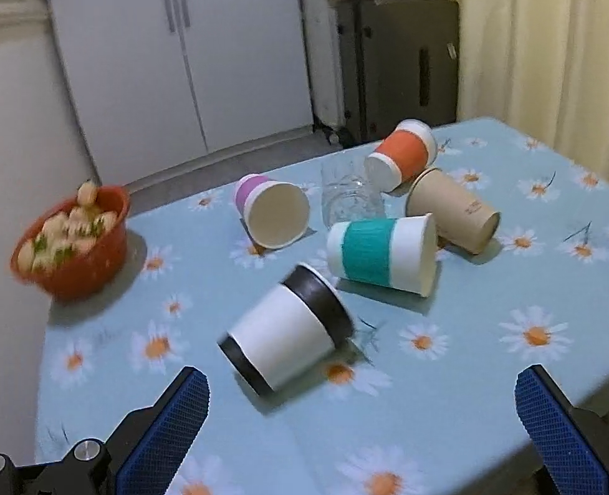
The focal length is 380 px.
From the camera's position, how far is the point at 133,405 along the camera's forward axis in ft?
0.973

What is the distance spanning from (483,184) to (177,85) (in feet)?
4.488

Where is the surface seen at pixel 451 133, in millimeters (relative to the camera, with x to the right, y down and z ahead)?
(254, -205, 625)

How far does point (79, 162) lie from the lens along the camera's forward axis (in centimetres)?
136.9

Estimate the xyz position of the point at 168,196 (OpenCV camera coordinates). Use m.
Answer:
(-0.571, -0.212, 1.532)

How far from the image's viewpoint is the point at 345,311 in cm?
27.8

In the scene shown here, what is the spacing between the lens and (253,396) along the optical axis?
0.954 ft

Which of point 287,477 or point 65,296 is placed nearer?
point 287,477

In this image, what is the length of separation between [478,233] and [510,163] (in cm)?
25.6

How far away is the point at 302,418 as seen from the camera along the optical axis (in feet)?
0.885

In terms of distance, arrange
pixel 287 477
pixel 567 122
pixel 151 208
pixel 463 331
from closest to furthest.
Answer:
pixel 287 477
pixel 463 331
pixel 567 122
pixel 151 208

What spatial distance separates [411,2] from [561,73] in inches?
20.96

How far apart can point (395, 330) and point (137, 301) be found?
0.280 meters

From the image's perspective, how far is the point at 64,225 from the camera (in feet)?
1.377

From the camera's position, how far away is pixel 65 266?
36.1cm

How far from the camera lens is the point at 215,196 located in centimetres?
55.9

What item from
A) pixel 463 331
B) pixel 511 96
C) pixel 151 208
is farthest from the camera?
pixel 151 208

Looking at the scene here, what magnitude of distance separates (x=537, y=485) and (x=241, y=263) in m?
0.608

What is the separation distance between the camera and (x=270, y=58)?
1509 mm

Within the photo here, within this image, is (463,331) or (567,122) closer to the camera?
(463,331)

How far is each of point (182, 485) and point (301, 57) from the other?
5.423ft

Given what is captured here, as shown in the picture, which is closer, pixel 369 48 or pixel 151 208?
pixel 369 48

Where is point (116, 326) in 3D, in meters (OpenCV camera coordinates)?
(-0.207, 0.082, 0.377)
